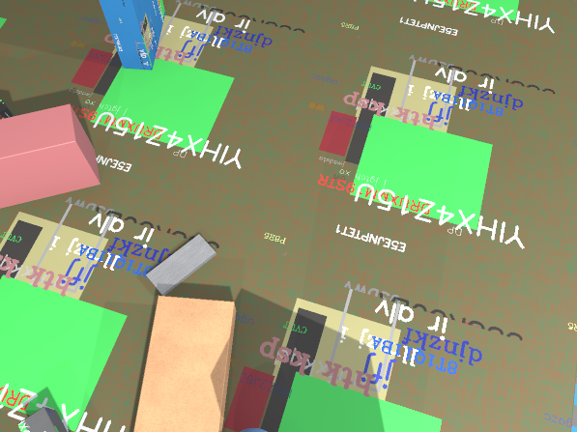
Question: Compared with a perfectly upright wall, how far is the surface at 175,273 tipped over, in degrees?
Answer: 90°

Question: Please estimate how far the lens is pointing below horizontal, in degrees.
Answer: 64°

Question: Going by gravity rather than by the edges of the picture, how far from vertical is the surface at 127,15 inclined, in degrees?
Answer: 0°

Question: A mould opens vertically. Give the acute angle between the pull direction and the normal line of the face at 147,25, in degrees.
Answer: 90°

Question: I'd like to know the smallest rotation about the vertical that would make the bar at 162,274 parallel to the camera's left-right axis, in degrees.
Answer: 42°

